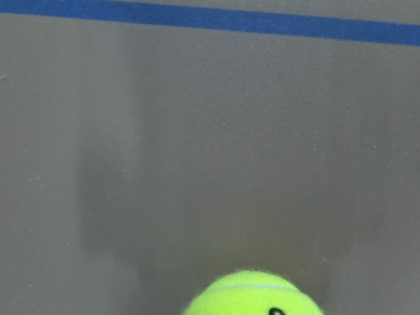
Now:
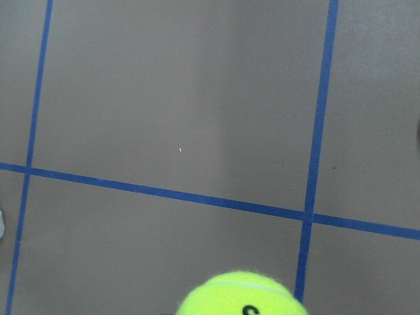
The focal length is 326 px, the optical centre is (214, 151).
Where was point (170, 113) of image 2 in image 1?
out of view
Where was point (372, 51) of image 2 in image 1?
out of view
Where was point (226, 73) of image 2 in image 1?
out of view
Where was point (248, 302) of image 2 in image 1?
moved
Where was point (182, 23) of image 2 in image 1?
out of view
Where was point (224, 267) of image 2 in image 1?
out of view
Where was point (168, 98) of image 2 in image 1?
out of view
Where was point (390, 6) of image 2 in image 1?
out of view
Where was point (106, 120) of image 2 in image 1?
out of view
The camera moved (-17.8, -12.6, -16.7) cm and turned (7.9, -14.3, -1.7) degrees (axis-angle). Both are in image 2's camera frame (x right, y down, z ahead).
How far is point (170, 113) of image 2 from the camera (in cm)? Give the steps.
Same point in image 1: out of view, so can't triangulate
Estimated depth ~ 42.9 cm
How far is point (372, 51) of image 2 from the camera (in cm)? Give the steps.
Same point in image 1: out of view, so can't triangulate
Estimated depth ~ 36.3 cm
